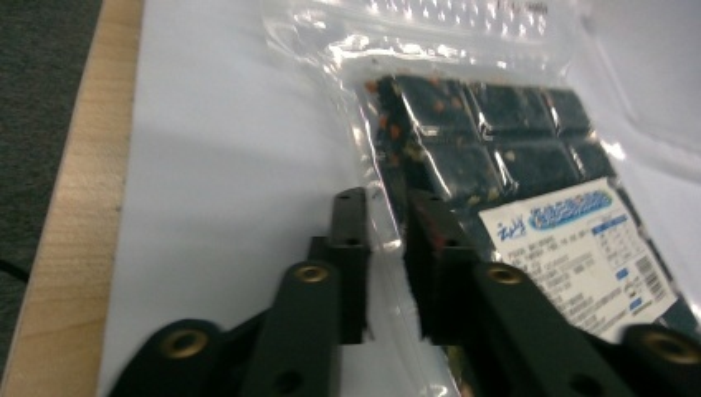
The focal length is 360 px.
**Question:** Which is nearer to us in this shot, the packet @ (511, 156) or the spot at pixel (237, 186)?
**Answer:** The spot at pixel (237, 186)

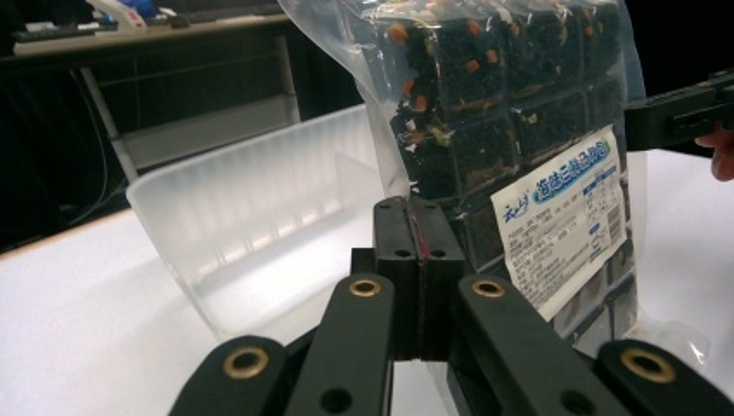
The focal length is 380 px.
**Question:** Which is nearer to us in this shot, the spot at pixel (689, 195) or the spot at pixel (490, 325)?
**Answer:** The spot at pixel (490, 325)

